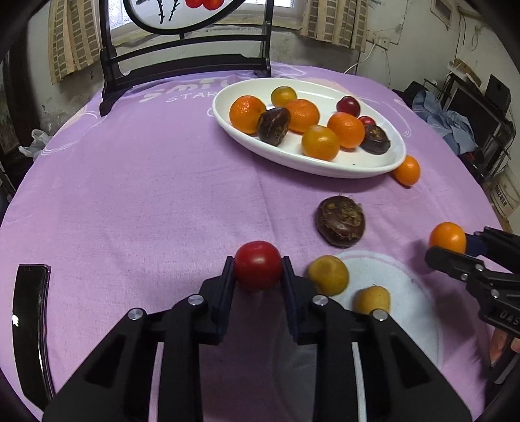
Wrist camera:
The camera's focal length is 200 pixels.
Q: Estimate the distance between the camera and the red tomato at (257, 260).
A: 10.5 centimeters.
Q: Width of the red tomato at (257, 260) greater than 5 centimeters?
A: No.
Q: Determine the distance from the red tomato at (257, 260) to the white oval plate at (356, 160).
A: 17.2 centimeters.
